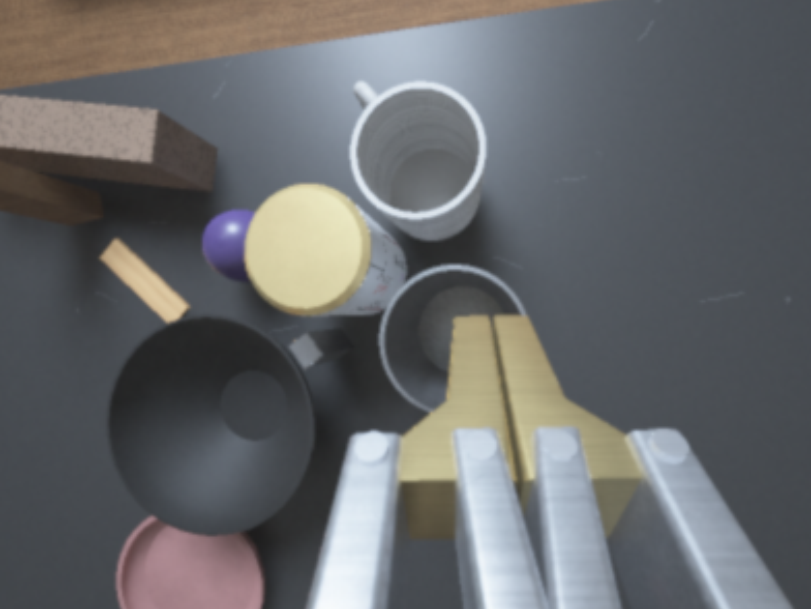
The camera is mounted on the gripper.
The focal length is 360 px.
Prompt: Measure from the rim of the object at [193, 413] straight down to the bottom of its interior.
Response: 5.5 cm

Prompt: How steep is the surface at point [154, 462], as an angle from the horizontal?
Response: 56°

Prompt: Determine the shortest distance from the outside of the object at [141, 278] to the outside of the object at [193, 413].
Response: 4.6 cm

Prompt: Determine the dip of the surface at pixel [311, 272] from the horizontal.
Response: 0°

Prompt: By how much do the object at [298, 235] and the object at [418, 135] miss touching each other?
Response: 0.8 cm

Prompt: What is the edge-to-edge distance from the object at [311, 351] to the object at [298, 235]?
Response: 1.5 cm

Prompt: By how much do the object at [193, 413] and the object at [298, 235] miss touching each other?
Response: 3.5 cm

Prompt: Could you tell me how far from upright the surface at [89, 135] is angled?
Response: 90°

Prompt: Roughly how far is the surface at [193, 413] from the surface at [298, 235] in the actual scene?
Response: 21.3 cm

